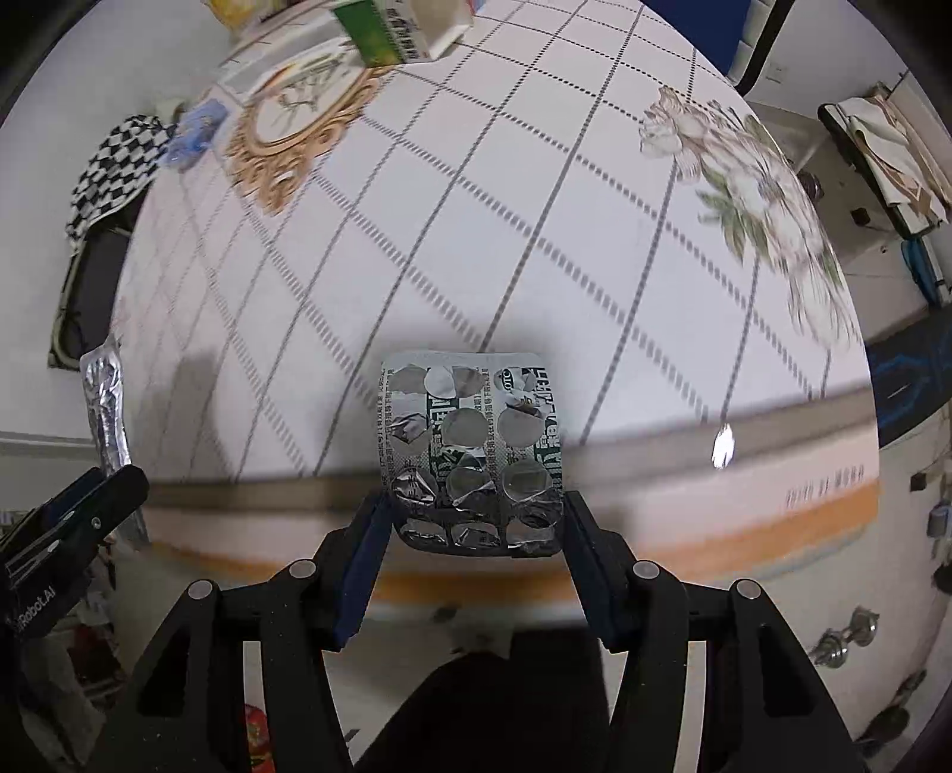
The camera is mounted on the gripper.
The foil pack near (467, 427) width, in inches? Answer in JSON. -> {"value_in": 2.1}
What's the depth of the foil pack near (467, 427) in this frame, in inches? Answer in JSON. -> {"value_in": 4.2}
